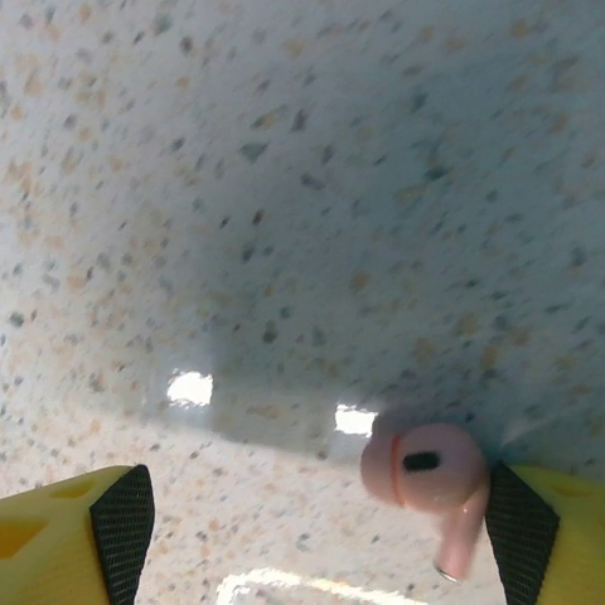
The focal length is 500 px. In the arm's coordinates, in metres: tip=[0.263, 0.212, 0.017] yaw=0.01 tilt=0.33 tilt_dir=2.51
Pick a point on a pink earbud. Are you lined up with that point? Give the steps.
Pink earbud: at (425, 473)
Where the gripper would land: (329, 464)
Error right in the picture ≈ 0.019 m
Error up in the picture ≈ 0.007 m
Picture right, in the arm's axes = (cos(yaw), sin(yaw)) = (cos(0.01), sin(0.01)) = (1.000, 0.010)
Picture up, in the arm's axes = (-sin(yaw), cos(yaw)) = (-0.010, 1.000)
Move = error right × picture right + error up × picture up = 0.019 × (1.000, 0.010) + 0.007 × (-0.010, 1.000) = (0.019, 0.007) m
Goal = tip + move = (0.263, 0.212) + (0.019, 0.007) = (0.282, 0.219) m
Distance to move = √(0.019² + 0.007²) = 0.02025 m
Lined up (within 0.02 m)? 0.02025 ≥ 0.02, so no
